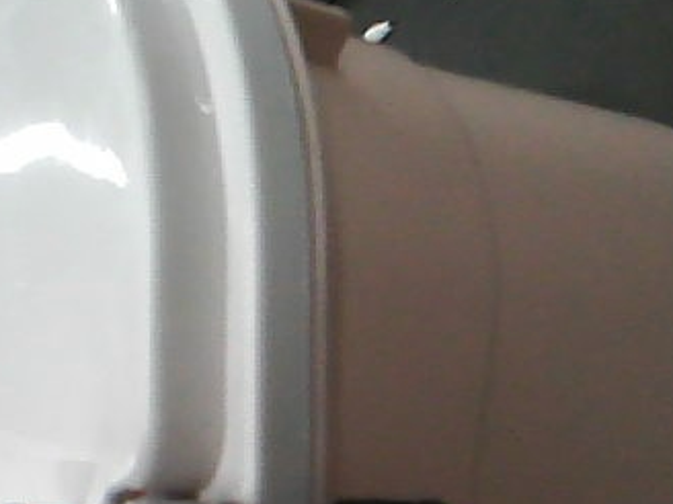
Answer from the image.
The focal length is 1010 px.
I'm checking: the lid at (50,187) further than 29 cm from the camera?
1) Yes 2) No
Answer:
2)
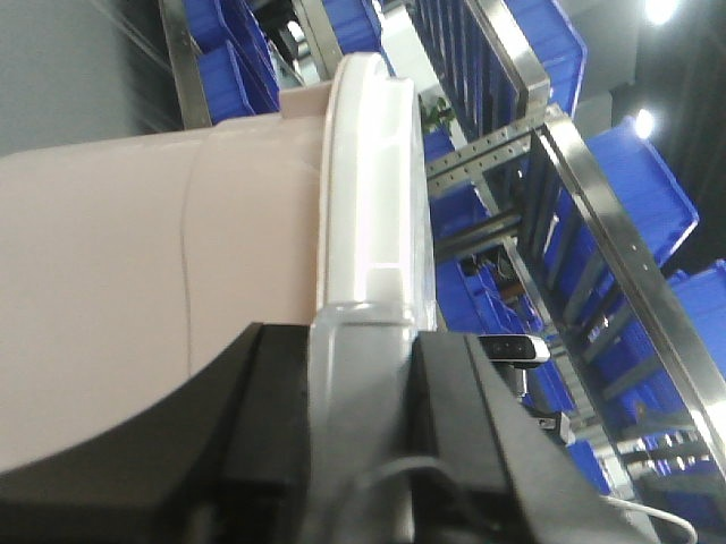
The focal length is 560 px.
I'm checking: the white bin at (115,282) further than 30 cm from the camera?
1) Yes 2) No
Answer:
2)
